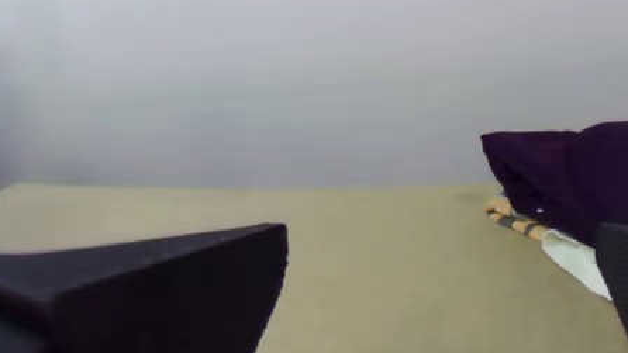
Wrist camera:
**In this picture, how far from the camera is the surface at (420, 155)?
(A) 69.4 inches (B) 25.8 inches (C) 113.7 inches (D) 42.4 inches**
(B) 25.8 inches

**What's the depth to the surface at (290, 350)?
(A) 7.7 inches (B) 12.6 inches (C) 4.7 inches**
(B) 12.6 inches

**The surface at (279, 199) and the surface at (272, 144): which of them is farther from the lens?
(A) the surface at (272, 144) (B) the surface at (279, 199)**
(A) the surface at (272, 144)

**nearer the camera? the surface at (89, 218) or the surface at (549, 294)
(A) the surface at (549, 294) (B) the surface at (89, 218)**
(A) the surface at (549, 294)

